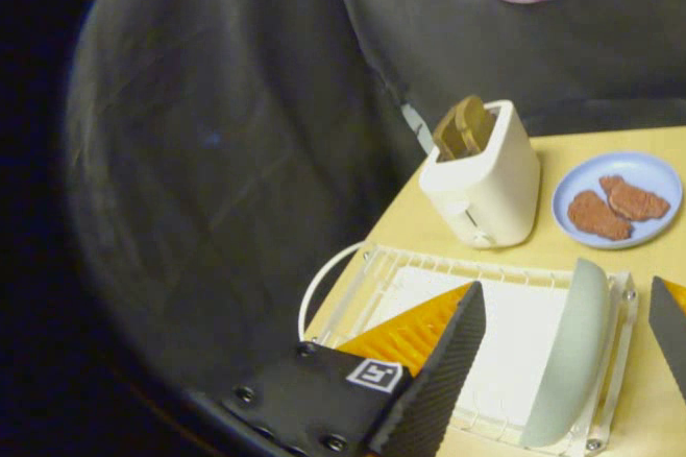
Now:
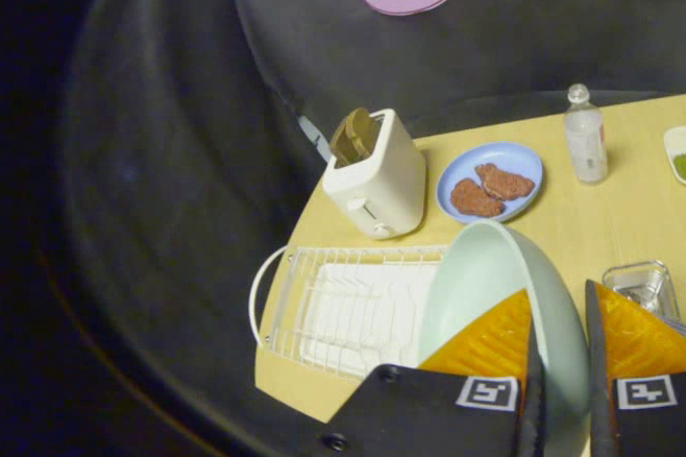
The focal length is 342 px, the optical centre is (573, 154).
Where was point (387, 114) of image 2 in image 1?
[504, 106]
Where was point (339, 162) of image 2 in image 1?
[442, 155]
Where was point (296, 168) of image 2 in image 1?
[391, 157]
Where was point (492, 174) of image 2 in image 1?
[620, 189]
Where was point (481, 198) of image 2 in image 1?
[605, 216]
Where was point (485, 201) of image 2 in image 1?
[610, 220]
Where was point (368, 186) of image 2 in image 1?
[475, 187]
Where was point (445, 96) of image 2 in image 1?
[569, 96]
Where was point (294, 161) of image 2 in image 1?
[390, 149]
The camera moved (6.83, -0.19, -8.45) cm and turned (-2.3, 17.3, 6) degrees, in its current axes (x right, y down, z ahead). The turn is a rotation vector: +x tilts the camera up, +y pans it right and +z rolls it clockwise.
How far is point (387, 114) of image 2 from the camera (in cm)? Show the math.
Match in image 1: (504, 106)
Lens distortion: too large to triangulate
Estimated depth: about 58.6 cm
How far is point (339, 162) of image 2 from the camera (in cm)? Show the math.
Match in image 1: (442, 155)
Lens distortion: too large to triangulate
Estimated depth: about 49.0 cm
